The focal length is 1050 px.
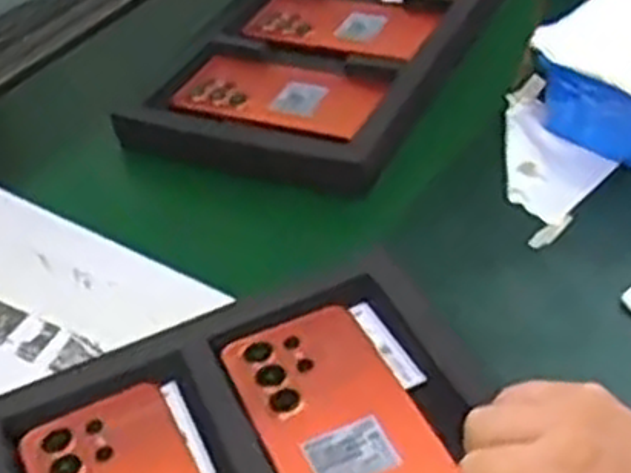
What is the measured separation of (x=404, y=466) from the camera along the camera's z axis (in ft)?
1.628

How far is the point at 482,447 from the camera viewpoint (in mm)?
444

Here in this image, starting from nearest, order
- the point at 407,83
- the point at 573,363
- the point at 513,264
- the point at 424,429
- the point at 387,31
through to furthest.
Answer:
the point at 424,429, the point at 573,363, the point at 513,264, the point at 407,83, the point at 387,31

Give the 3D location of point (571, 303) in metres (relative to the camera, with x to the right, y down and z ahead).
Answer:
(0.155, 0.040, 0.635)

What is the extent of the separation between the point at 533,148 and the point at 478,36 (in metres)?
0.101

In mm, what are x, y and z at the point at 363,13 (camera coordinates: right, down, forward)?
(41, -191, 892)

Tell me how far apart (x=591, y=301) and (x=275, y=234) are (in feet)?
0.706

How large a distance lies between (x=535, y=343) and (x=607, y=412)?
0.161 metres

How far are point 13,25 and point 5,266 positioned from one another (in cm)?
35.7

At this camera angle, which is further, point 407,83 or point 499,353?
point 407,83

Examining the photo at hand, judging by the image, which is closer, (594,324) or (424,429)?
(424,429)

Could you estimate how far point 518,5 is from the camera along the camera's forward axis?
789mm

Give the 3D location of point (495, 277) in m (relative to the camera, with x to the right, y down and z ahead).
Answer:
(0.111, 0.025, 0.652)

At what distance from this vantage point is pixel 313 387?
0.546 meters

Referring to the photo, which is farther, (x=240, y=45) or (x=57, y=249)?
(x=240, y=45)

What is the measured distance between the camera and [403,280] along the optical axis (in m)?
0.583

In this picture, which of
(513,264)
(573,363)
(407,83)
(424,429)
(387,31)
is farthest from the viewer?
(387,31)

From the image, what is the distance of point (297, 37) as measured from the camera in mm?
879

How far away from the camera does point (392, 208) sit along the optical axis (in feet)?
2.295

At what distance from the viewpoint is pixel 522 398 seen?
45.4cm

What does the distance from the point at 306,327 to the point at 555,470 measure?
19.4 cm

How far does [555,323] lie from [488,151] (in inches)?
6.43

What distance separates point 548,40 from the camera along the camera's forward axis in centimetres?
70.7
